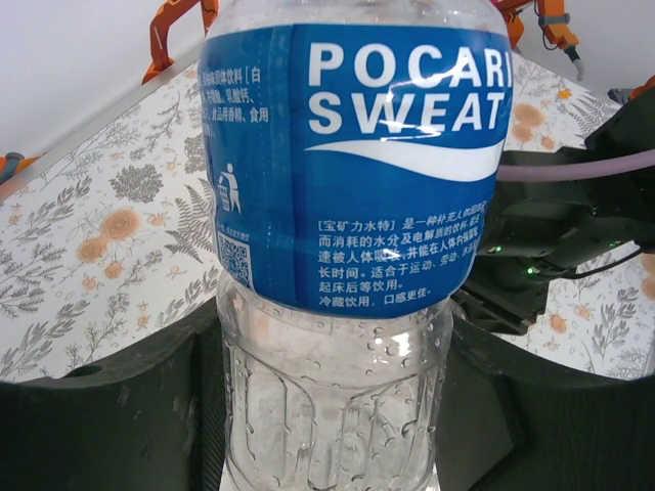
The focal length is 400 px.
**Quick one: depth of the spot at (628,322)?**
Maybe 0.462m.

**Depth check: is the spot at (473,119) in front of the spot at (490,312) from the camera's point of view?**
yes

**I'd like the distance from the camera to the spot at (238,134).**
Approximately 0.065m.

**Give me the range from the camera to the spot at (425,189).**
The depth is 0.063m.

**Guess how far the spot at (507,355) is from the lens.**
0.083m, roughly.

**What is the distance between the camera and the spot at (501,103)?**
Maybe 0.065m.

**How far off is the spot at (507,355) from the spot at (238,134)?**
Around 0.069m, point to point.

